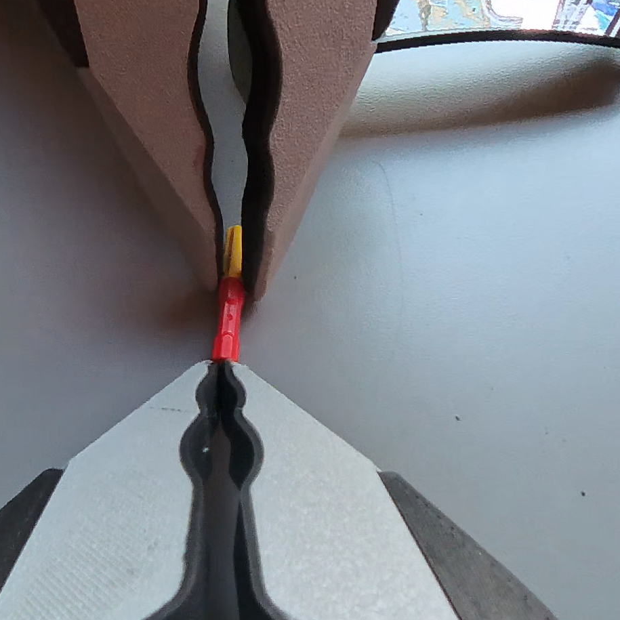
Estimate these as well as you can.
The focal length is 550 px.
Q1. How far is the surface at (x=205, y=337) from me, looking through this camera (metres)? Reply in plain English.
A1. From the viewpoint of this photo, the surface at (x=205, y=337) is 0.157 metres away.

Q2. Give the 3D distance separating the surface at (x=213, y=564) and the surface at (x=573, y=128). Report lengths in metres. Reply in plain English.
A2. A string stretched from the surface at (x=213, y=564) to the surface at (x=573, y=128) would measure 0.155 metres.

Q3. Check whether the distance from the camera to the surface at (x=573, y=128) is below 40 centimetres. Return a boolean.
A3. true

